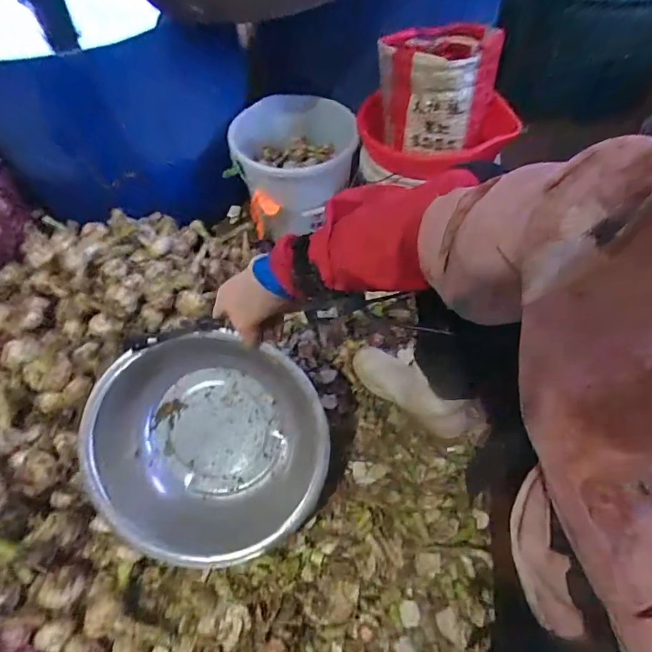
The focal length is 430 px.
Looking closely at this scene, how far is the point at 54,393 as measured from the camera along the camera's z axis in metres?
0.651

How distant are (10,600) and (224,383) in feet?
1.246

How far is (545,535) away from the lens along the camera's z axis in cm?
37.6

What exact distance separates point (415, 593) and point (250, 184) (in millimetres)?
777

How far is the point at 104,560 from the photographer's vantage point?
63.7cm

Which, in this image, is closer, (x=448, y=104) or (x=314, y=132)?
(x=448, y=104)

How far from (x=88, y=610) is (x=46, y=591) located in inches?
2.45

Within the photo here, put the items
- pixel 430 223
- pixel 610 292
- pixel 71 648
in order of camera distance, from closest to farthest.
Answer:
pixel 610 292
pixel 430 223
pixel 71 648

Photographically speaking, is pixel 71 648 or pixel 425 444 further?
pixel 425 444

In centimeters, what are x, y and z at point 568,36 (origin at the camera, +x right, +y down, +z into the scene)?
(55.2, -66.0, 98.7)

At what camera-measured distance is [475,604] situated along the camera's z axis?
1.999ft

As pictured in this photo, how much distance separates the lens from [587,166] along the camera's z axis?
25.2 centimetres

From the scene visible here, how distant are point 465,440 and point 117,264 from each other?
0.701 metres

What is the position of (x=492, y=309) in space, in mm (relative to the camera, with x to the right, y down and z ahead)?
(137, -13, 355)

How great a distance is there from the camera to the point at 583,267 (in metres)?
0.235

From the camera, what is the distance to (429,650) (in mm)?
580

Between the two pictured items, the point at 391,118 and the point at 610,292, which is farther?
the point at 391,118

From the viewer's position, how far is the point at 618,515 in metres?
0.240

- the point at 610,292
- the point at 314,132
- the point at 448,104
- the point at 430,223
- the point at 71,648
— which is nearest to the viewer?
the point at 610,292

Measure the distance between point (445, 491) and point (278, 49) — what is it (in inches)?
37.07

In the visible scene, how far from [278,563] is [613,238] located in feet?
1.964

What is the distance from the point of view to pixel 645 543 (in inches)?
8.56

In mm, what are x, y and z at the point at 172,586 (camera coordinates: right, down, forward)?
(-225, 382, 633)
